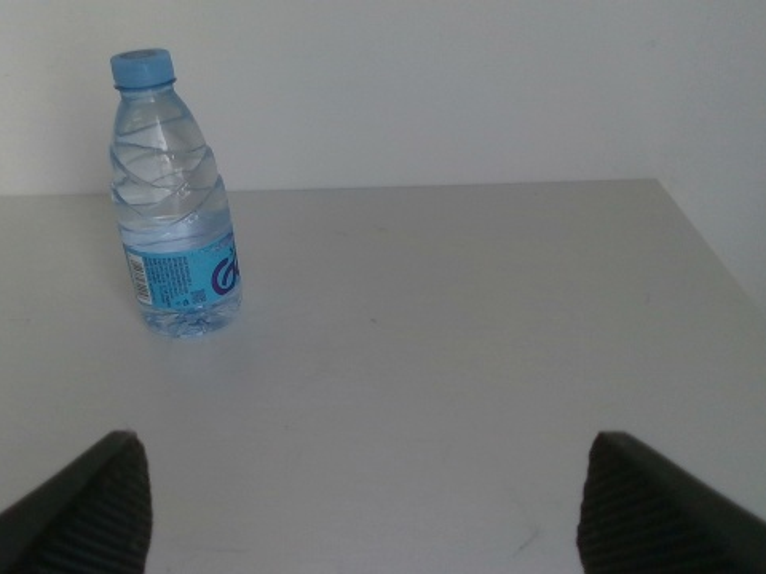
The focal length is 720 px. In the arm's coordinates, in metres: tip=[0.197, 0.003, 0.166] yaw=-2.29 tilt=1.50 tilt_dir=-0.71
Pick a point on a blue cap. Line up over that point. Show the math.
Blue cap: pixel (141, 69)
Spot straight below the gripper: below the picture
Offset right in the picture ≈ -0.099 m
Offset up in the picture ≈ 0.282 m
Picture right, in the arm's axes = (cos(yaw), sin(yaw)) = (cos(-2.29), sin(-2.29)) = (-0.659, -0.752)
Picture up, in the arm's axes = (-sin(yaw), cos(yaw)) = (0.752, -0.659)
Move = offset right × picture right + offset up × picture up = -0.099 × (-0.659, -0.752) + 0.282 × (0.752, -0.659) = (0.277, -0.111) m
Target = tip + move = (0.197, 0.003) + (0.277, -0.111) = (0.474, -0.108) m
Length of the move = √(0.277² + (-0.111)²) = 0.298 m
Already lined up (within 0.02 m)? 0.298 ≥ 0.02, so no
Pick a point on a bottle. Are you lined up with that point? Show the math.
Bottle: pixel (168, 196)
Spot straight below the gripper: below the picture
Offset right in the picture ≈ -0.095 m
Offset up in the picture ≈ 0.276 m
Picture right, in the arm's axes = (cos(yaw), sin(yaw)) = (cos(-2.29), sin(-2.29)) = (-0.659, -0.752)
Picture up, in the arm's axes = (-sin(yaw), cos(yaw)) = (0.752, -0.659)
Move = offset right × picture right + offset up × picture up = -0.095 × (-0.659, -0.752) + 0.276 × (0.752, -0.659) = (0.270, -0.110) m
Target = tip + move = (0.197, 0.003) + (0.270, -0.110) = (0.467, -0.107) m
Length of the move = √(0.270² + (-0.110)²) = 0.292 m
Lined up (within 0.02 m)? 0.292 ≥ 0.02, so no
